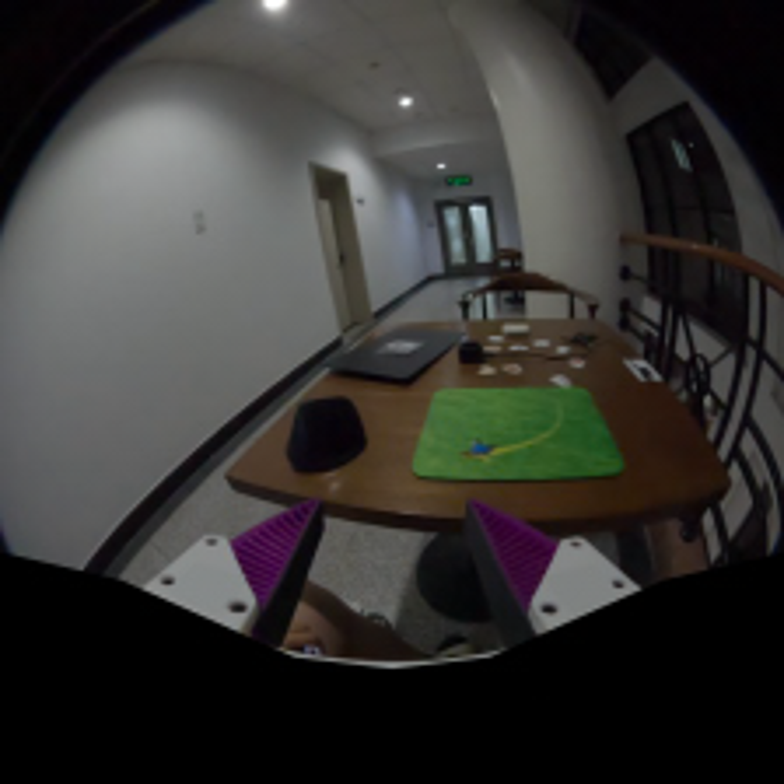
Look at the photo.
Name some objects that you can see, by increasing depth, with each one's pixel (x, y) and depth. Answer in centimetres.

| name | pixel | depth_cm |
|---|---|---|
| black cap | [327, 435] | 37.4 |
| green mat | [470, 432] | 39.2 |
| small black box | [470, 351] | 58.4 |
| black laptop | [404, 355] | 65.6 |
| white card | [397, 348] | 69.6 |
| wooden chair | [512, 281] | 135.4 |
| wooden chair | [509, 260] | 417.2 |

